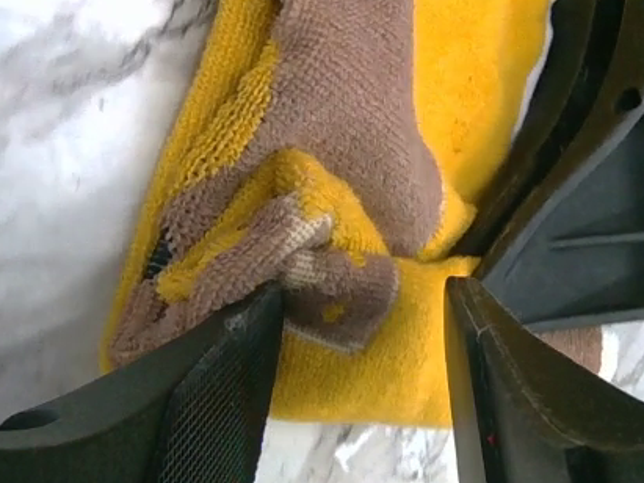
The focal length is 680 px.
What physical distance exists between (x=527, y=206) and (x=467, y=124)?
0.098ft

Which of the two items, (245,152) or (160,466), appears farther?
(245,152)

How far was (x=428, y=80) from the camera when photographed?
180 millimetres

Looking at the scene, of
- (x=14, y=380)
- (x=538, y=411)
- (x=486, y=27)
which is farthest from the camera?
(x=486, y=27)

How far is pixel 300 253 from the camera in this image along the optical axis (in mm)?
139

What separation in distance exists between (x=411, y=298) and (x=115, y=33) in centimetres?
8.5

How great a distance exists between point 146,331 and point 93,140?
38 mm

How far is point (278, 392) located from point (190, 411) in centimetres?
7.0

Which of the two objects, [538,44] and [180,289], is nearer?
[180,289]

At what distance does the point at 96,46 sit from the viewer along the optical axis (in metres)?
0.130

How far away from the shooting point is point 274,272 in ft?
0.446

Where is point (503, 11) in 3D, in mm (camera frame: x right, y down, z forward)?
(55, -69, 196)

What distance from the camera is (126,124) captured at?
13.7 cm

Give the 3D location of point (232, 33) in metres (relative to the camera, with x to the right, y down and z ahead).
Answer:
(-0.019, -0.044, 0.145)

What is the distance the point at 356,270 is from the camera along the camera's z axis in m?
0.146

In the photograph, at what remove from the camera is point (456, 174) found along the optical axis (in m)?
0.189

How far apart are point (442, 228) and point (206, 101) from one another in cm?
6.8

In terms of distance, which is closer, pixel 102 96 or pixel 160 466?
pixel 160 466

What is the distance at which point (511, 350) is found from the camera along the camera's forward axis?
0.321 ft

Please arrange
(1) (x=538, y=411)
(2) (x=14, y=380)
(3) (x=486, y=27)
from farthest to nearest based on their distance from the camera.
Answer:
(3) (x=486, y=27)
(2) (x=14, y=380)
(1) (x=538, y=411)

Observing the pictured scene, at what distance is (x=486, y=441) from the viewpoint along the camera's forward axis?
8.9 cm

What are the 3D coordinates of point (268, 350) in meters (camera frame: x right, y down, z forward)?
(-0.010, 0.021, 0.137)
